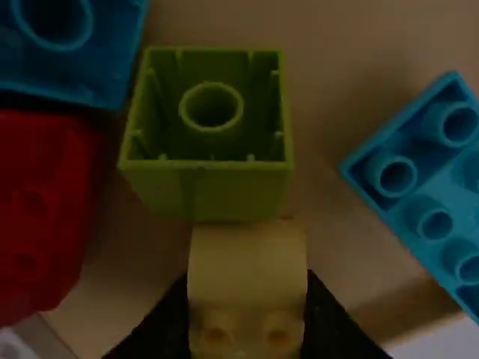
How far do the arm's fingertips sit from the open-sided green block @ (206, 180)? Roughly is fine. I estimate 5 centimetres.
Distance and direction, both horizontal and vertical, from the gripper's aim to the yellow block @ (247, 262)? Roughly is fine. Move the gripper 0 centimetres to the left and 2 centimetres up.
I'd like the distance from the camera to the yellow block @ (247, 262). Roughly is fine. Around 7 centimetres.
